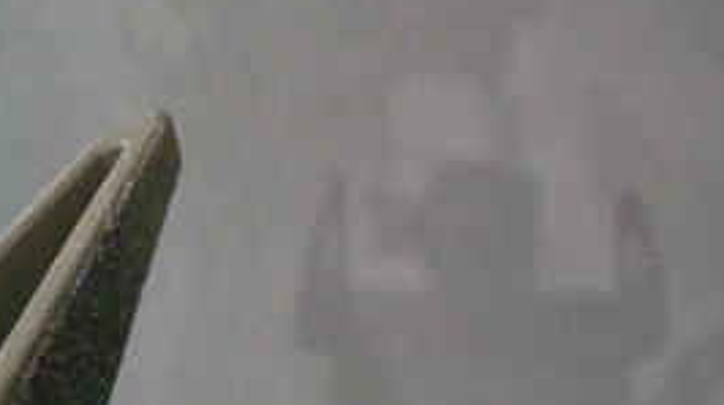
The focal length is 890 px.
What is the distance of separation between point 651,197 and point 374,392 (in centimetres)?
12.6

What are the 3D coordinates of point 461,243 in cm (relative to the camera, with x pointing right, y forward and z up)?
(3.7, 32.5, -1.5)

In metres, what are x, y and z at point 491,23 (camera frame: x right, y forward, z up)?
(0.048, 0.318, 0.066)

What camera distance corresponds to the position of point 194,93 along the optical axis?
32.9 centimetres

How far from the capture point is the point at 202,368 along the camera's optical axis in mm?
336

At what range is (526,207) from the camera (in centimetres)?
32.2

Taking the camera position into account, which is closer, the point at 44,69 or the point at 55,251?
the point at 55,251

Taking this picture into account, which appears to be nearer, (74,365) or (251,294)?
(74,365)

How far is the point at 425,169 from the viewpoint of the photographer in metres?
0.324

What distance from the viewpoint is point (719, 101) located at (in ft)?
1.027

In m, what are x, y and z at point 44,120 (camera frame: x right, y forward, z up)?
(-0.115, 0.334, 0.030)

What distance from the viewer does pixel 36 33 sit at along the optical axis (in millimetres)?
332

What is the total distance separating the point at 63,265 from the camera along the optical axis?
97 mm

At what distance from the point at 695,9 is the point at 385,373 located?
0.177 meters

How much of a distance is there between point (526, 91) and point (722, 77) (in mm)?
73

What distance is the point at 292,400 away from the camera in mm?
334

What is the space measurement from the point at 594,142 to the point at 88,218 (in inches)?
9.67

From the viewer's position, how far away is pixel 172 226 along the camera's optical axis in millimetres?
333

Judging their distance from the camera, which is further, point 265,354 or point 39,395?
point 265,354

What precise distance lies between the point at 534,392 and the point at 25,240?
0.257 meters

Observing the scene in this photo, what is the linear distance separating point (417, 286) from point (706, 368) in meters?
0.112
